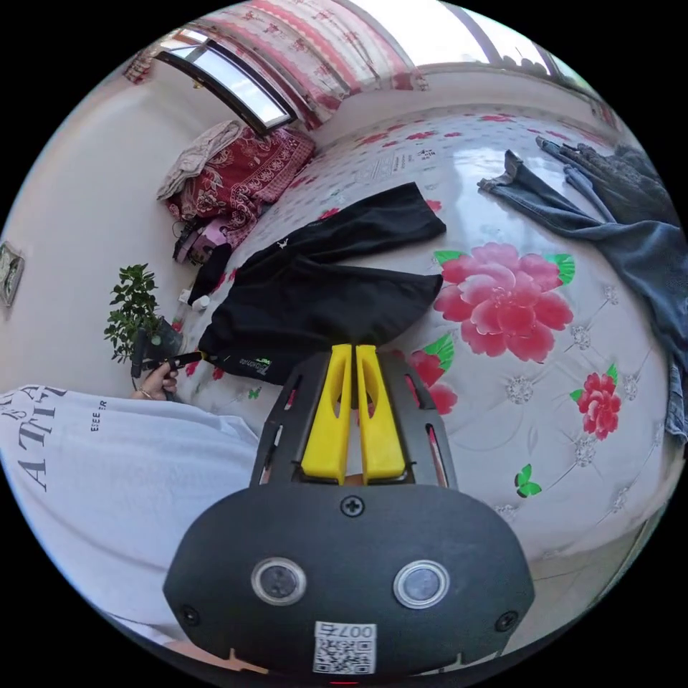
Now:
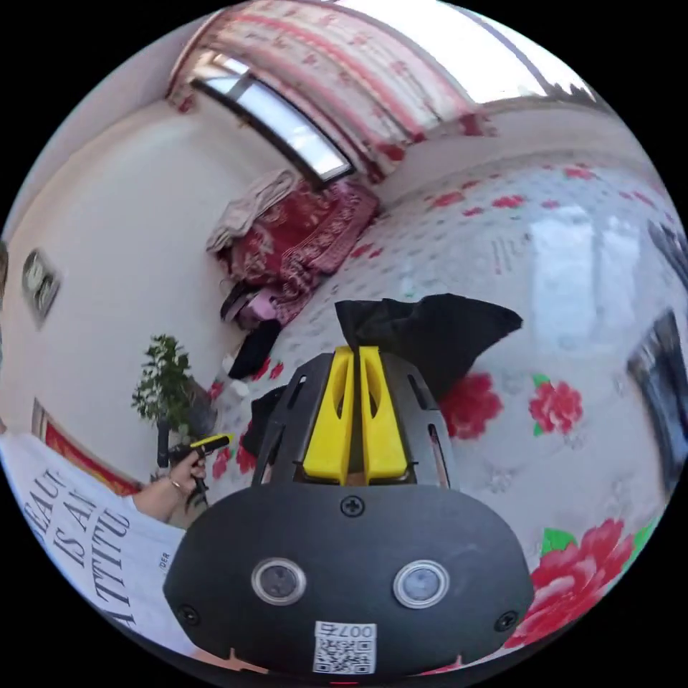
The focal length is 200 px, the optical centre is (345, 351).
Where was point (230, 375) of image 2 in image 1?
[190, 301]
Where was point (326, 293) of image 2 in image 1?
[268, 218]
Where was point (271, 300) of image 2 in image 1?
[221, 229]
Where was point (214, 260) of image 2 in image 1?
[165, 207]
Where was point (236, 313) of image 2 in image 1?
[188, 249]
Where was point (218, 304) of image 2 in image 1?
[170, 246]
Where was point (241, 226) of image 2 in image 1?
[195, 168]
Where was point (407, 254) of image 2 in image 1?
[336, 175]
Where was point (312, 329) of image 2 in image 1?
[262, 237]
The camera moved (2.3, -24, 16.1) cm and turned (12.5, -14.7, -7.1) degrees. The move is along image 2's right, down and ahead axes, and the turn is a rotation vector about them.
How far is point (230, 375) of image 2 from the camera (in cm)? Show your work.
Match in image 1: (190, 301)
Lens distortion: too large to triangulate
Estimated depth ≈ 83.4 cm
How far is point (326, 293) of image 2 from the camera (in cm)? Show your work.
Match in image 1: (268, 218)
Lens distortion: too large to triangulate
Estimated depth ≈ 80.0 cm
